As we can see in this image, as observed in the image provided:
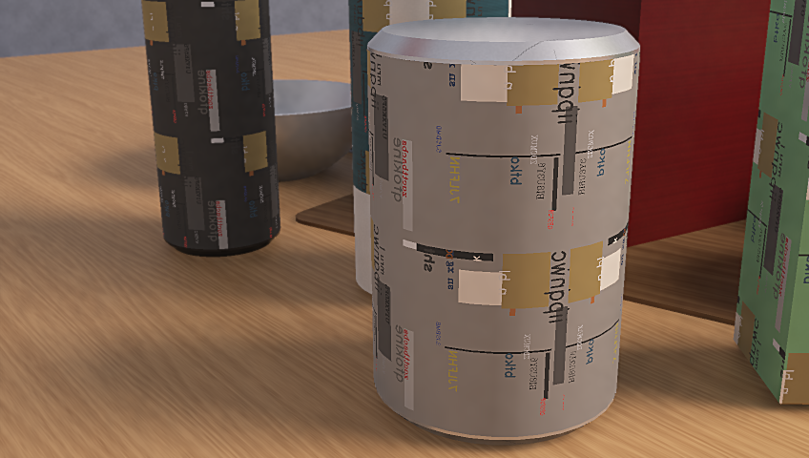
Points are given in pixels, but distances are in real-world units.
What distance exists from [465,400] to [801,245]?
0.103 metres

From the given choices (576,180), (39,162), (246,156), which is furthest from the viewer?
(39,162)

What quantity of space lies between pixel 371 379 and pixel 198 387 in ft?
0.178

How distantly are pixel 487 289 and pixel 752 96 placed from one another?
244 mm

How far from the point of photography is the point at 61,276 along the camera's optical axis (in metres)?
0.383

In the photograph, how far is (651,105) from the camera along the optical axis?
0.390 meters

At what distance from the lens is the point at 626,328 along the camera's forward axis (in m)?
0.328

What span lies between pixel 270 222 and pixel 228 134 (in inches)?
1.85

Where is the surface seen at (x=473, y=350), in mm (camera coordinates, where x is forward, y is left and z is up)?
(242, -18, -32)

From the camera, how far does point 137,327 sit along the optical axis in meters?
0.332

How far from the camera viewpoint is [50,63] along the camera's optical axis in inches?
39.90

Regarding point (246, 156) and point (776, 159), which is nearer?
point (776, 159)

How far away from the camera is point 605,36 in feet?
0.753

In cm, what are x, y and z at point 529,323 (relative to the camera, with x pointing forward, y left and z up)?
(23.9, -3.3, -2.5)

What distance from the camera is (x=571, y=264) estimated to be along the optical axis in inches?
9.35

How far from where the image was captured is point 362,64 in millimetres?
331

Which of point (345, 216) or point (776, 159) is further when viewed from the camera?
point (345, 216)
